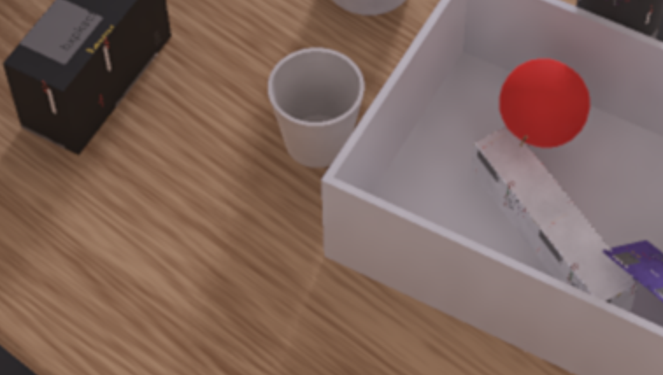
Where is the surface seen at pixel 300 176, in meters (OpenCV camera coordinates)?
(-0.027, -0.010, 1.497)

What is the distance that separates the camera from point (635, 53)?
1.441 metres

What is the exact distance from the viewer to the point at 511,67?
154.8 centimetres

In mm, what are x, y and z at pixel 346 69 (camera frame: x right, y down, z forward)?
(13, -103, 1470)

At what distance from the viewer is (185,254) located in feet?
4.774

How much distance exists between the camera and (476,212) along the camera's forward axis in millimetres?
1470

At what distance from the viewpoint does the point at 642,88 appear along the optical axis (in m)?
1.473

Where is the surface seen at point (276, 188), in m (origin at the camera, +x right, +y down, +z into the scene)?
(-0.049, 0.001, 1.491)

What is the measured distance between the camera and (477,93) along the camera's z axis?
1.540 meters

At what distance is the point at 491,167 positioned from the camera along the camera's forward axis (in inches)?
56.89

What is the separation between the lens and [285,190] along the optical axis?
1.490m

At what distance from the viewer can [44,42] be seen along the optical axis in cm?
145.7
